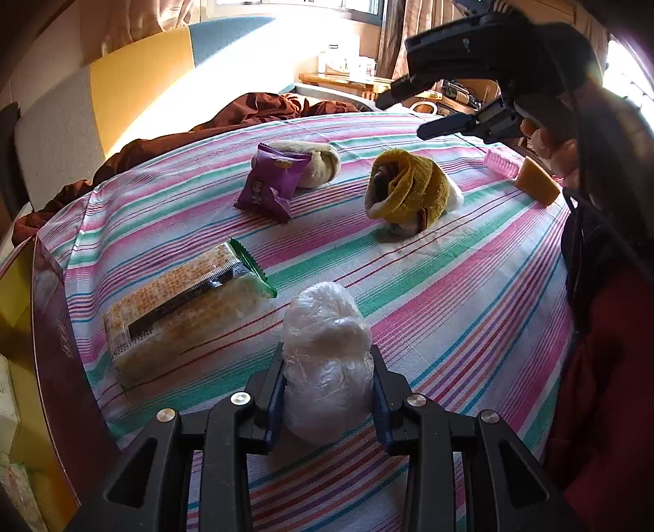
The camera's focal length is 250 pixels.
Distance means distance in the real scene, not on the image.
Point column 176, row 397 and point column 227, row 410 sit about 6.0 cm from each other.
Point column 256, row 350 and point column 403, row 393 differ in depth, and the closer of them is point column 403, row 393.
Given point column 361, row 145 and point column 341, row 118, the farther one from the lens is point column 341, row 118.
Point column 227, row 410 appears at a camera distance of 7.0 cm.
Point column 316, row 479 has a depth from the camera of 8.7 cm.
The distance from point column 316, row 479 to point column 361, row 145 is 37.1 cm.
From the lens, point column 176, row 397 is about 10.4 cm away.
